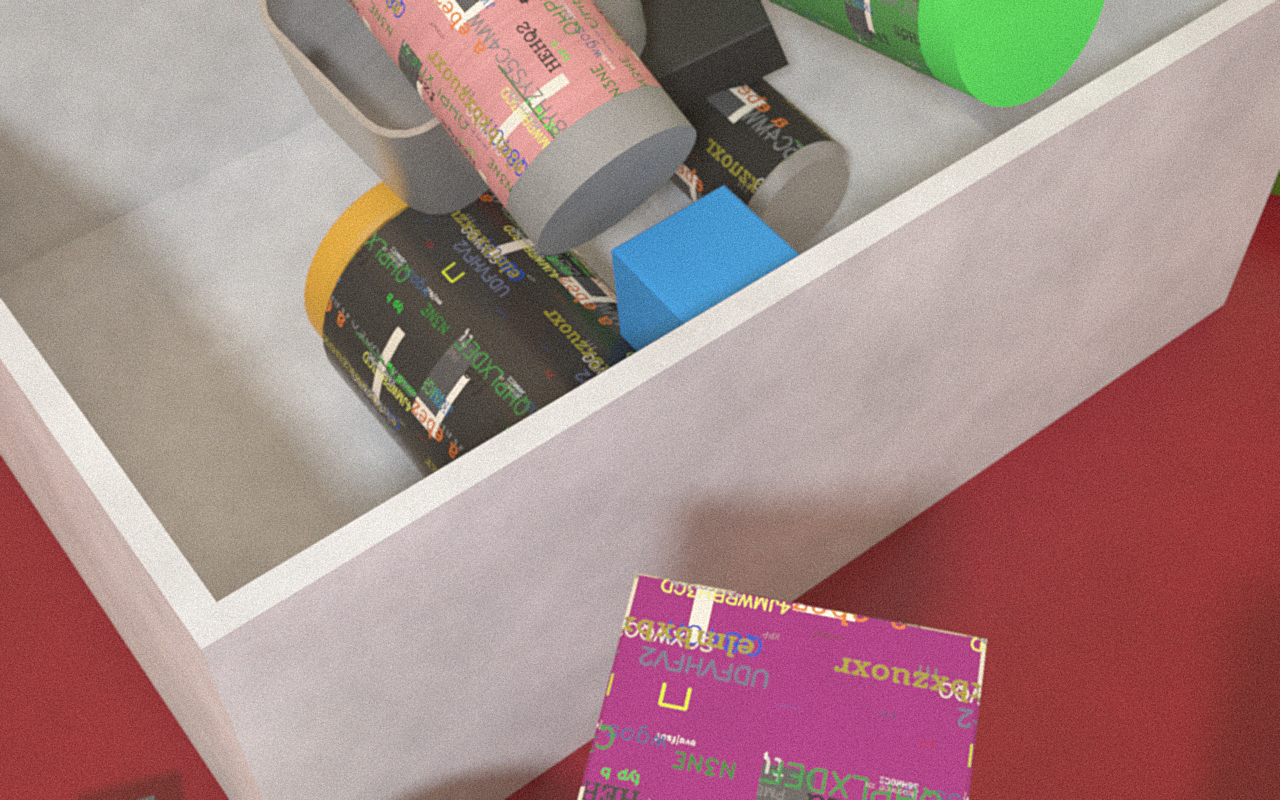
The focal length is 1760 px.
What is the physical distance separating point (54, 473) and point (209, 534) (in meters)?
0.130

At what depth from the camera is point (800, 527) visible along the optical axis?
1.813 feet

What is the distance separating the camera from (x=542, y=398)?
0.530 meters

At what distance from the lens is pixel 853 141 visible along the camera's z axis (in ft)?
2.350

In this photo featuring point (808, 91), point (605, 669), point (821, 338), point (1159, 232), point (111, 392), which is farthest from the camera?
point (808, 91)

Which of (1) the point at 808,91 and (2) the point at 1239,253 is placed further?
(1) the point at 808,91

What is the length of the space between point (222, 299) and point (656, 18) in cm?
19.4

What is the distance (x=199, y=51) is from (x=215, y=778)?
10.82 inches

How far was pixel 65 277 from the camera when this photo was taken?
67.2cm

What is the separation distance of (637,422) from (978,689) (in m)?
0.132

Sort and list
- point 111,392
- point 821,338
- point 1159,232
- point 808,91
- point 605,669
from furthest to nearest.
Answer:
point 808,91 > point 111,392 > point 1159,232 > point 605,669 > point 821,338

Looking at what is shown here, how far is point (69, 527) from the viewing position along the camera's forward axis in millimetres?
529

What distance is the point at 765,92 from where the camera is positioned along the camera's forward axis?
0.660m

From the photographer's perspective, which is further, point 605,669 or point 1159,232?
point 1159,232

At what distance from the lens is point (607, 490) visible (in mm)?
456

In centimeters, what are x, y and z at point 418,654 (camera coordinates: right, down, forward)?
(-5.7, 6.5, 45.0)

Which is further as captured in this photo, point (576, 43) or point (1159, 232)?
point (1159, 232)

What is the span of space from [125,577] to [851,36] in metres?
0.270

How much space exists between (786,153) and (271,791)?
0.306 metres

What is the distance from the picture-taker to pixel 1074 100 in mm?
491

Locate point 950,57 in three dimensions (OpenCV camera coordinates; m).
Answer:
(0.089, -0.098, 0.502)

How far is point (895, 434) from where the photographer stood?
21.71 inches

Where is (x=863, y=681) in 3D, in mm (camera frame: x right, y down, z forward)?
(43, 55, 341)
